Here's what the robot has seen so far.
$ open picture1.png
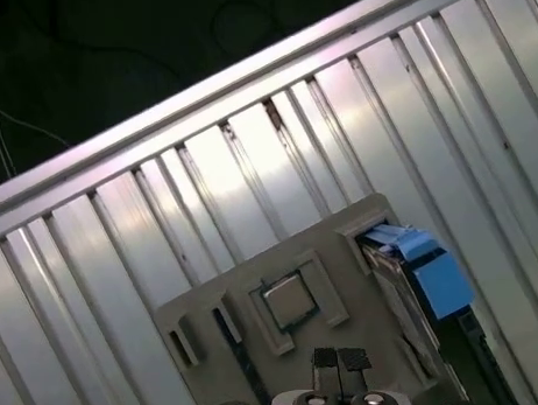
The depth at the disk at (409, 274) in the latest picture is 21.8 centimeters.
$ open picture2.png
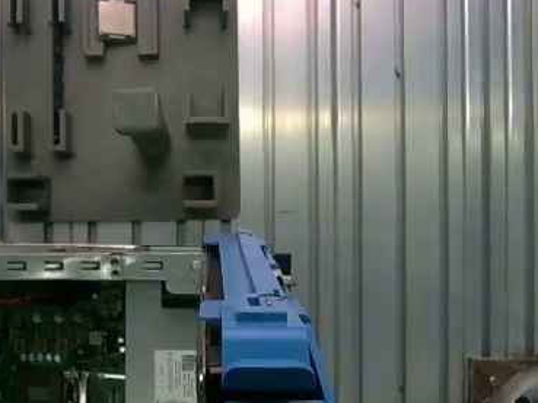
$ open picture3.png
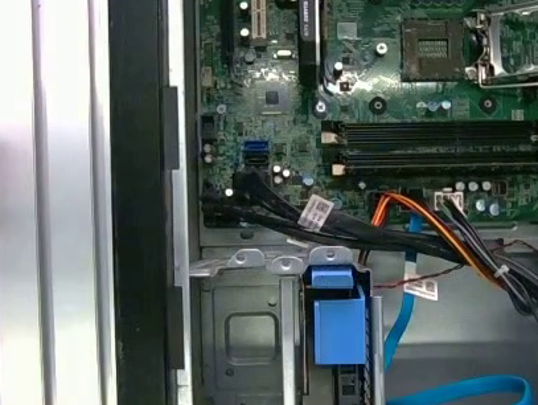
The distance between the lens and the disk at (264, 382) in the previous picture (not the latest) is 10.5 centimeters.
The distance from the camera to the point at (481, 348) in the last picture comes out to 35.6 centimeters.
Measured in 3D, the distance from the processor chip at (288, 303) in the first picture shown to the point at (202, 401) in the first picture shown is 10.4 centimeters.
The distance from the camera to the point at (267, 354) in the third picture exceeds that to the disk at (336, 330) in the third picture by 15.4 centimeters.
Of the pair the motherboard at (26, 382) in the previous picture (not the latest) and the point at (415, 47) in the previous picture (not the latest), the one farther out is the point at (415, 47) in the previous picture (not the latest).
